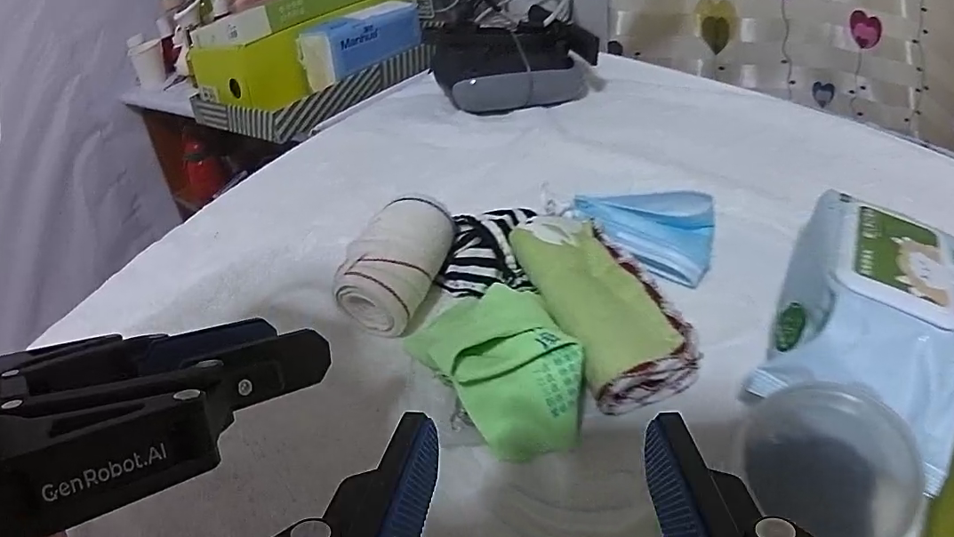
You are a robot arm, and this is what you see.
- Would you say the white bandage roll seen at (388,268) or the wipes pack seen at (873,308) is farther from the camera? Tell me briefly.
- The white bandage roll, it's more distant.
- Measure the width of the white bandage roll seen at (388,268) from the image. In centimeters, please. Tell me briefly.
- Roughly 4.6 centimetres.
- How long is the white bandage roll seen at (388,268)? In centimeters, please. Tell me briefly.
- 7.6 centimetres end to end.
